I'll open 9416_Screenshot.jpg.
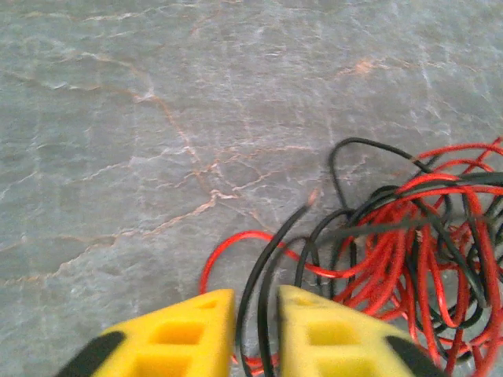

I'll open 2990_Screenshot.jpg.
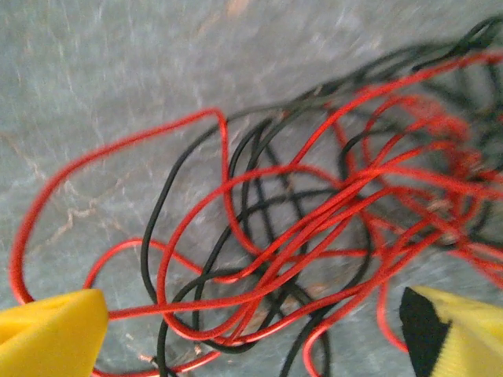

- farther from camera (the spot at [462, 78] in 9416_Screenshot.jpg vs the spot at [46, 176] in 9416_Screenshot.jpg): The spot at [462, 78] in 9416_Screenshot.jpg
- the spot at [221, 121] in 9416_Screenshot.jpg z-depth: 7.1 in
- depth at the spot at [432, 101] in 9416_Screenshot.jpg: 9.5 in
